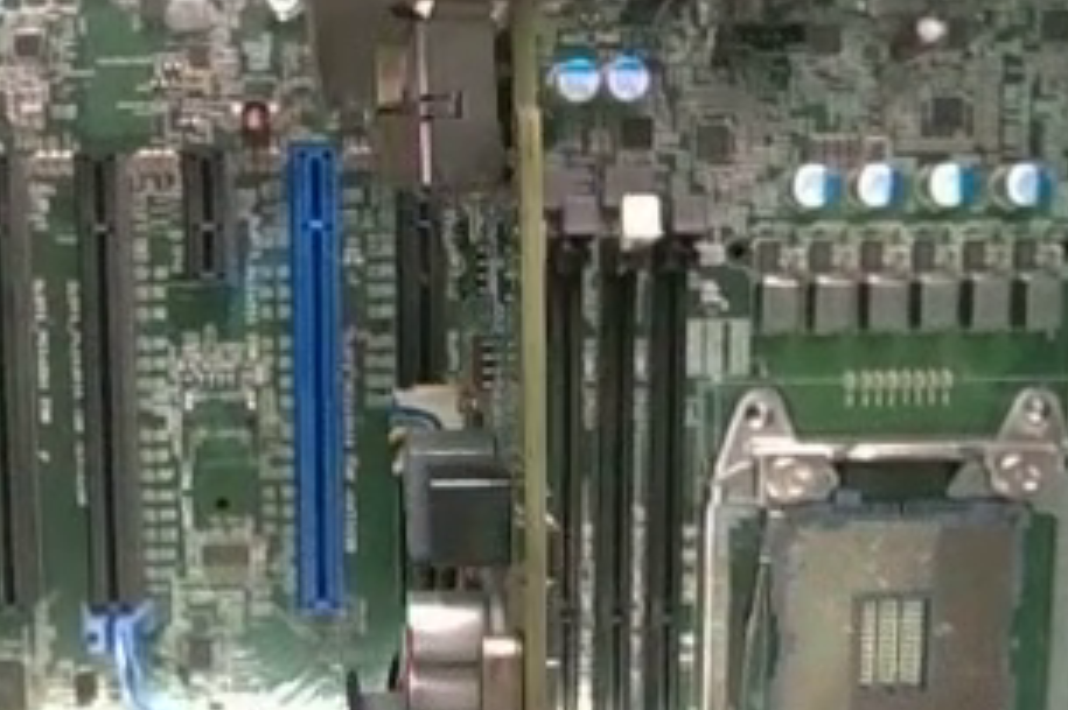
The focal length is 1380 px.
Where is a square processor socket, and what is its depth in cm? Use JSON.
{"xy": [891, 694], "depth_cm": 28.0}
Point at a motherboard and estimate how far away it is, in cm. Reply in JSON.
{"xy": [947, 239], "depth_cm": 27.0}
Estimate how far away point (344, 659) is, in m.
0.28
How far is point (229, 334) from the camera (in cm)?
27.3
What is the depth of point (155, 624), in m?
0.28
